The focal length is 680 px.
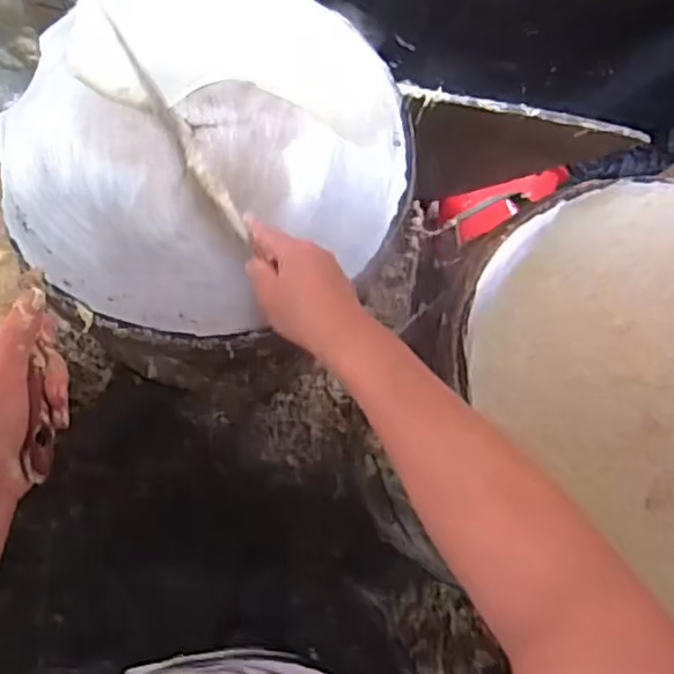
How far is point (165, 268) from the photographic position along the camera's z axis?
542 millimetres

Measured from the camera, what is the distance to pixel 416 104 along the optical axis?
2.383ft

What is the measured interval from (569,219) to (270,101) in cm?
27.3

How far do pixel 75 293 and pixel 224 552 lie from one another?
0.957 metres

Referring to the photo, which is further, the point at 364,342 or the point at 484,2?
the point at 484,2

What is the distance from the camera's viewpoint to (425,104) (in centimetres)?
71.7

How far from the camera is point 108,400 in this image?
51.26 inches

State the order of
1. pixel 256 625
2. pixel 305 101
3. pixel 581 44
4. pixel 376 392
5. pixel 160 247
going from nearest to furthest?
1. pixel 376 392
2. pixel 160 247
3. pixel 305 101
4. pixel 256 625
5. pixel 581 44

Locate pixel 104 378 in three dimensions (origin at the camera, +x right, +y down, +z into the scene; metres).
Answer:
(-0.355, 0.060, 1.002)

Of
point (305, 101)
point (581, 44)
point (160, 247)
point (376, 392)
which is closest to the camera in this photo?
point (376, 392)

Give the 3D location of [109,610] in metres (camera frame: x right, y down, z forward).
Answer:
(-0.396, 0.457, 1.187)

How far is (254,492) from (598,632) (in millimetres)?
1077

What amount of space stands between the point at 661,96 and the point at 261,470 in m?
1.162

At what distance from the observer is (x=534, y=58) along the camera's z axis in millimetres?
1576

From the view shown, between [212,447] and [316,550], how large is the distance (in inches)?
10.63

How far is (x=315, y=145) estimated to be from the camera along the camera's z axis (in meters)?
0.589

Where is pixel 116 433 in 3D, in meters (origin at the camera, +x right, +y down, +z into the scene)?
(-0.440, 0.185, 1.323)

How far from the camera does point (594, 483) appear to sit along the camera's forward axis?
0.567m

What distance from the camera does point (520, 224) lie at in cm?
60.9

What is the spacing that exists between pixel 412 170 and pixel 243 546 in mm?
973

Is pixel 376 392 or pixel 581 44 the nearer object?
pixel 376 392

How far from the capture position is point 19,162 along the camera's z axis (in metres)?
0.539

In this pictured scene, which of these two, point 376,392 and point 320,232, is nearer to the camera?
point 376,392
